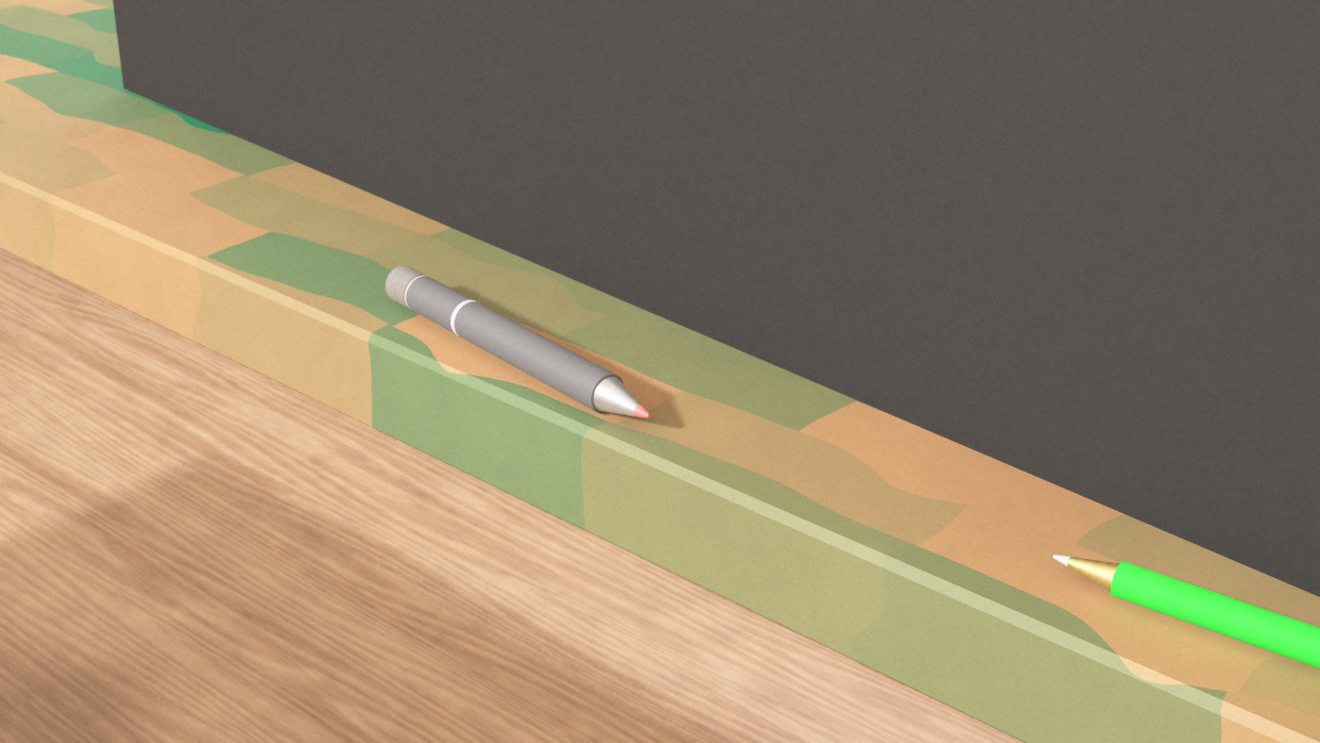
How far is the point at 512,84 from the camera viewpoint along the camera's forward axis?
0.497m

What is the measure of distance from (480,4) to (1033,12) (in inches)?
7.48

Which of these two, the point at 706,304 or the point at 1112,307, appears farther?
the point at 706,304

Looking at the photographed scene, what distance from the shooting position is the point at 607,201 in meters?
0.481

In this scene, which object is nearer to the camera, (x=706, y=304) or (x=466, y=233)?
(x=706, y=304)

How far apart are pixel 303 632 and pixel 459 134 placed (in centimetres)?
137.0

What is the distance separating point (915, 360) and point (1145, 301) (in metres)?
0.067

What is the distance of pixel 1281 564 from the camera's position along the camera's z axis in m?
0.357

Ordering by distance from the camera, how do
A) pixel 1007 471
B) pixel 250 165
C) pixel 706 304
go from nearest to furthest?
pixel 1007 471 → pixel 706 304 → pixel 250 165

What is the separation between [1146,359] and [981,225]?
0.159ft

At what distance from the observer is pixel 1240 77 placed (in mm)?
332

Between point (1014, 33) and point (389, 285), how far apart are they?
0.639 feet

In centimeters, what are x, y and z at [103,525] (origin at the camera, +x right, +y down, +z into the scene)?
(-64.8, 17.9, 200.2)

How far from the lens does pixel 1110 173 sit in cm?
36.0

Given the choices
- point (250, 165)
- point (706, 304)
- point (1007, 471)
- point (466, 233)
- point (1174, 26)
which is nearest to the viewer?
point (1174, 26)

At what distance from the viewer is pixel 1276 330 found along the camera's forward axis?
343 mm

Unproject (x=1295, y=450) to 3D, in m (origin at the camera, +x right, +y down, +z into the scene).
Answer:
(0.128, 0.016, 0.347)

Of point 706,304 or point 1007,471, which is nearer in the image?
point 1007,471

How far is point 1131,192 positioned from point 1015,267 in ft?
0.117

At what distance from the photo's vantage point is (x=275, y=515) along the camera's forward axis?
2028 mm

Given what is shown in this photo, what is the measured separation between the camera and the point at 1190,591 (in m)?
0.341

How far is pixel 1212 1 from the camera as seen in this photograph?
332 mm

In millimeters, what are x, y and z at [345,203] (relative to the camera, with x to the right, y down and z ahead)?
(-102, -55, 559)
